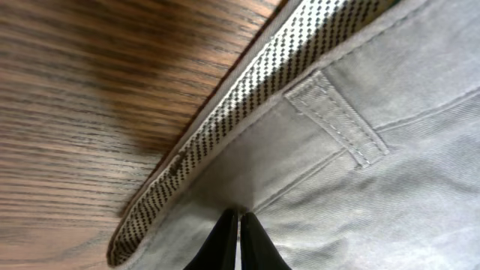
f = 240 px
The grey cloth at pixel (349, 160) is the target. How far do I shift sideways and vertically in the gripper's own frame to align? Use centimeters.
right 4.1cm, then up 2.5cm
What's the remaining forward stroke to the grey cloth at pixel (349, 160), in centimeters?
0.5cm
